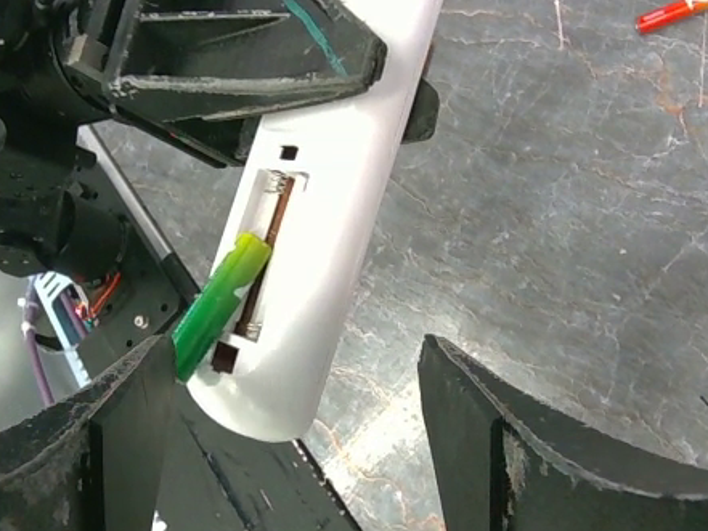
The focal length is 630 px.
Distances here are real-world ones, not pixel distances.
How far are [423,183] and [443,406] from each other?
1.012ft

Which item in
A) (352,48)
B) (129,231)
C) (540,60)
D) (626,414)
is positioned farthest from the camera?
(129,231)

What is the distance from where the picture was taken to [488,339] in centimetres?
37.4

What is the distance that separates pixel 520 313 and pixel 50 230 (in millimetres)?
306

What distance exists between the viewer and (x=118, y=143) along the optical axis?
55.2 centimetres

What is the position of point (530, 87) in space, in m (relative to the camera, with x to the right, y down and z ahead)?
(0.111, -0.113, 0.408)

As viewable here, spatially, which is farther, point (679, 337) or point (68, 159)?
point (679, 337)

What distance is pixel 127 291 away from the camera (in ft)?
1.587

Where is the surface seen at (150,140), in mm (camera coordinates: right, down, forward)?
(-178, -109, 536)

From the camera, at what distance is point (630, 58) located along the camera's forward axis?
388mm

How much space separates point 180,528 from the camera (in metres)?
0.414

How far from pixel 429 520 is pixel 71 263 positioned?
1.022 feet

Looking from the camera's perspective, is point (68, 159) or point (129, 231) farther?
point (129, 231)

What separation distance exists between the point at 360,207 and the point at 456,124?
11.13 inches

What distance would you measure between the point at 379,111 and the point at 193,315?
7.0 centimetres

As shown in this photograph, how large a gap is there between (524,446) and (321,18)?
0.116 m

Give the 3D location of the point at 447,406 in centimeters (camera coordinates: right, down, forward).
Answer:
(1.8, 2.7, 12.2)

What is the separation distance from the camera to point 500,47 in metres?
0.426

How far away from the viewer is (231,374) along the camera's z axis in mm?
161

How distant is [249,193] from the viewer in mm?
172

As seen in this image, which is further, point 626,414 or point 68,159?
point 626,414

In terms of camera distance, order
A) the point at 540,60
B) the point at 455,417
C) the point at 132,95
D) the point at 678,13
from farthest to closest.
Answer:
the point at 540,60
the point at 678,13
the point at 132,95
the point at 455,417

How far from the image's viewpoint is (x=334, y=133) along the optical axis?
6.43 inches
